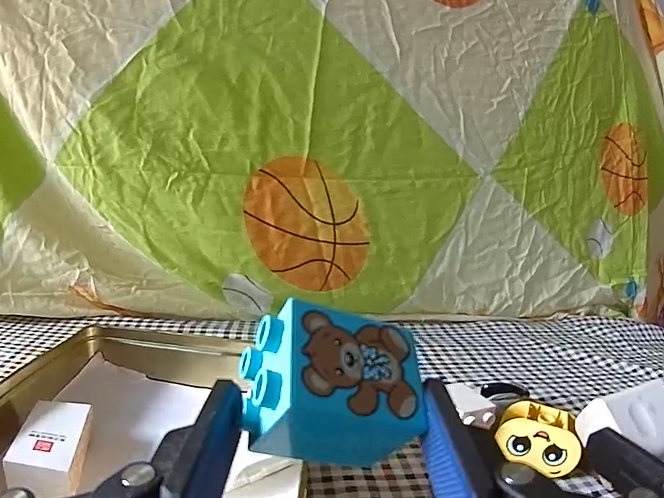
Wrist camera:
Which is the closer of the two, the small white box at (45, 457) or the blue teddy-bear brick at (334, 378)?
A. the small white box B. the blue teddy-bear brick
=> B.
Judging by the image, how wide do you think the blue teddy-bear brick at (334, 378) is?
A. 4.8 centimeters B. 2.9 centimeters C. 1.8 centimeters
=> A.
